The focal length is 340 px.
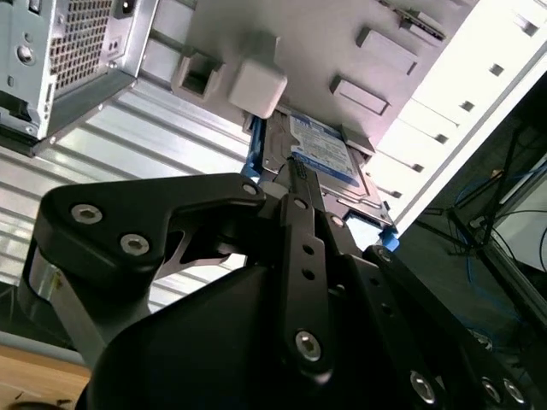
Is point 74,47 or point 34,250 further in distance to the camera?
point 74,47

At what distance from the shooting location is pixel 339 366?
0.07 m

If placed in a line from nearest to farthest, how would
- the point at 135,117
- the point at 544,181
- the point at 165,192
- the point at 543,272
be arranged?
the point at 165,192 < the point at 135,117 < the point at 544,181 < the point at 543,272

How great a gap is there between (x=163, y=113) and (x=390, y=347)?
0.34m

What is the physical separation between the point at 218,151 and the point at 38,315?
11.89 inches

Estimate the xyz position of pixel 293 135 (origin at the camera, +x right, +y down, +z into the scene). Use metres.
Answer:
(0.017, -0.055, 0.275)

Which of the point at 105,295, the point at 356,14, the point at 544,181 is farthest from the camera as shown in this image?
the point at 544,181

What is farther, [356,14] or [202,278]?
[202,278]

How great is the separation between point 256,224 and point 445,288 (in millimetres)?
1747

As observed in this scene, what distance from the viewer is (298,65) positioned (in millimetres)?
316

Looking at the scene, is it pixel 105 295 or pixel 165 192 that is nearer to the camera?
pixel 105 295

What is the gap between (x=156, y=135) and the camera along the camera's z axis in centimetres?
36.3

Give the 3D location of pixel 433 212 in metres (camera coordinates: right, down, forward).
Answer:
(0.622, 0.036, 1.299)

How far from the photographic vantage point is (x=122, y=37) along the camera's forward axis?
28.6cm

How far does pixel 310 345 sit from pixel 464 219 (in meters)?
1.51

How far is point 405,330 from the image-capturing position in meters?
0.08

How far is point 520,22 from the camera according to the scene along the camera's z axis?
30.0cm

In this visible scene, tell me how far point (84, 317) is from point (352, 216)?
182 millimetres

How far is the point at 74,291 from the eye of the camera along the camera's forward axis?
7.0 centimetres

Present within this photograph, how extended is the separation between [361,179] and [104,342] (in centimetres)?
23.4

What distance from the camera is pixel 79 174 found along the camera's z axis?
0.39 meters

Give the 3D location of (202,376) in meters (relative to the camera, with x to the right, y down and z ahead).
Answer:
(-0.012, 0.029, 0.057)

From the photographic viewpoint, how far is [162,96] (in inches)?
13.41
